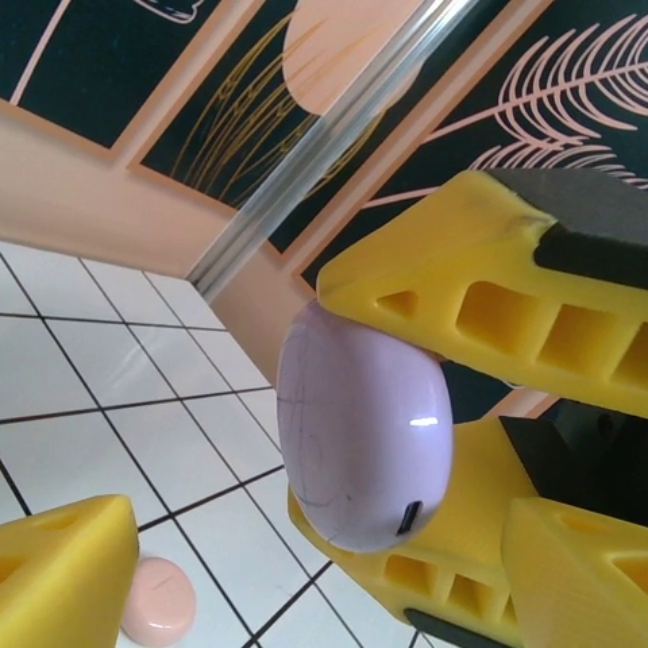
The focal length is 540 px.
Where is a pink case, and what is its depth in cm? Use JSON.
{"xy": [159, 602], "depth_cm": 29.9}
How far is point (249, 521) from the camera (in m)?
0.443
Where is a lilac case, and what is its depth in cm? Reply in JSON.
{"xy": [362, 432], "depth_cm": 8.3}
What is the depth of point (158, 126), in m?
0.551
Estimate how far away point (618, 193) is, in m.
0.092
